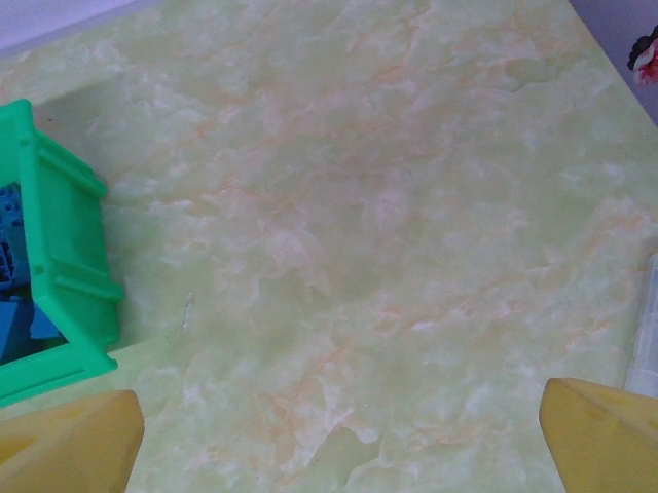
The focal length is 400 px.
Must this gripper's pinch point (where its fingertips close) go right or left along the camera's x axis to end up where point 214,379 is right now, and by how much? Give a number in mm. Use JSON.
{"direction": "left", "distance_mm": 81}

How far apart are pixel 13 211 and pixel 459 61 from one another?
365mm

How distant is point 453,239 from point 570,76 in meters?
0.163

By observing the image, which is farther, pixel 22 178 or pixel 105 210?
pixel 105 210

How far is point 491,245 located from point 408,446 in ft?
0.465

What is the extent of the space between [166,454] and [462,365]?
0.201m

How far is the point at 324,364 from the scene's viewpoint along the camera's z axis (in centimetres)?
26.5

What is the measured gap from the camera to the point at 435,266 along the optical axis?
0.275m

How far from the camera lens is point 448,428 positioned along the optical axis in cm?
24.5

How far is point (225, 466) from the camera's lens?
9.96 inches

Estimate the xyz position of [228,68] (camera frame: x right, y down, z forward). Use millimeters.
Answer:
(-90, -156, 346)

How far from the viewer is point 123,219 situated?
315mm

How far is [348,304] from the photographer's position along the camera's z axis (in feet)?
0.900

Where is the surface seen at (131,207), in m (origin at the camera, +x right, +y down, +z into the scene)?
(-0.160, -0.031, 0.317)

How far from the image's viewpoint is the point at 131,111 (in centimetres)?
34.5

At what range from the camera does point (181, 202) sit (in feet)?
1.027

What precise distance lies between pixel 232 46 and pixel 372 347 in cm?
28.4

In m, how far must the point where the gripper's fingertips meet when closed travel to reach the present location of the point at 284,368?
0.183

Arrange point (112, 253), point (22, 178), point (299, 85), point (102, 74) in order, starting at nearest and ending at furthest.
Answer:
point (22, 178) → point (112, 253) → point (299, 85) → point (102, 74)

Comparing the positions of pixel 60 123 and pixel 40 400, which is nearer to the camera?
pixel 40 400

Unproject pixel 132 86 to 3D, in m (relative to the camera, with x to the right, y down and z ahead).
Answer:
(-0.178, -0.143, 0.353)

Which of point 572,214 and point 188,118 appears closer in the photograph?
point 572,214

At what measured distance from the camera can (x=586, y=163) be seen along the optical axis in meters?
0.284

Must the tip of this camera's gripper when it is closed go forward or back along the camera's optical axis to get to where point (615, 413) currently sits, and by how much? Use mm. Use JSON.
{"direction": "back", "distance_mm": 22}

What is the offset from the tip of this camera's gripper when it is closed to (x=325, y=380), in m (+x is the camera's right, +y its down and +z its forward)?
(-0.006, 0.051, 0.169)

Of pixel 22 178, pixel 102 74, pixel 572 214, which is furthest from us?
pixel 102 74

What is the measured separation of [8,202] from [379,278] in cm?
28.6
